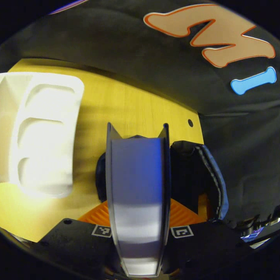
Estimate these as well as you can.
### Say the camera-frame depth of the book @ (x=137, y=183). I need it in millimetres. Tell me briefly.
The depth at the book @ (x=137, y=183) is 75 mm.

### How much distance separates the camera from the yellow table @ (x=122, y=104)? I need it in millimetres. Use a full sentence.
The distance between the camera and the yellow table @ (x=122, y=104) comes out to 446 mm.

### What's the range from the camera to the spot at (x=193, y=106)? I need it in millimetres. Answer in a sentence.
In camera coordinates, the spot at (x=193, y=106) has a depth of 636 mm.

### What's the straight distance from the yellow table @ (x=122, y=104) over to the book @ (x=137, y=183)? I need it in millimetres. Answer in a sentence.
From the yellow table @ (x=122, y=104) to the book @ (x=137, y=183) it is 417 mm.

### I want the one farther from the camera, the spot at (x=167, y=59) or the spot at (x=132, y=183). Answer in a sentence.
Between the spot at (x=167, y=59) and the spot at (x=132, y=183), the more distant from the lens is the spot at (x=167, y=59).

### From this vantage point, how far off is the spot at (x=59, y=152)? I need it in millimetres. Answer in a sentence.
The distance between the lens and the spot at (x=59, y=152) is 179 mm.

